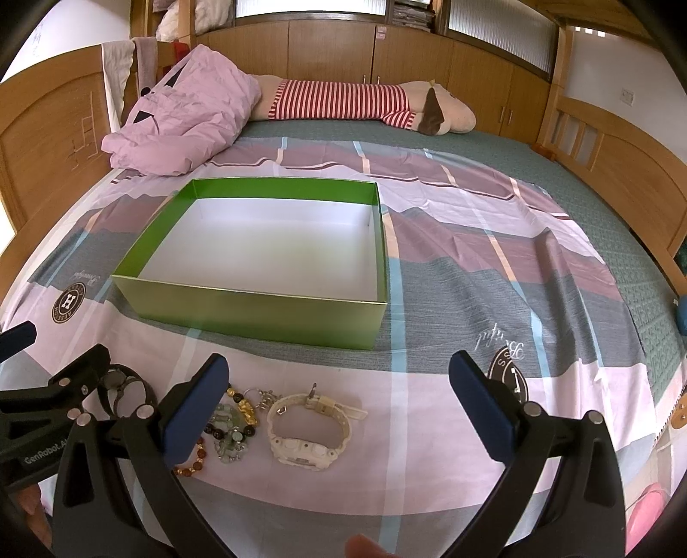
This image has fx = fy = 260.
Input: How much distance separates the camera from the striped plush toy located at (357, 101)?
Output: 0.840 meters
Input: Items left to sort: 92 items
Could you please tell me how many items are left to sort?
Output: There are 92 items left to sort.
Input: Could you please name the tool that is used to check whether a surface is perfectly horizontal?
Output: A spirit level.
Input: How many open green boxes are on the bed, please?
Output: Just one.
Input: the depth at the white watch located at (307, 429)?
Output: 0.190 meters
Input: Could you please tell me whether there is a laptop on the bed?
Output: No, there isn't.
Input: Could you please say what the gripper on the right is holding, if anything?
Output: The gripper on the right is open and is not holding anything.
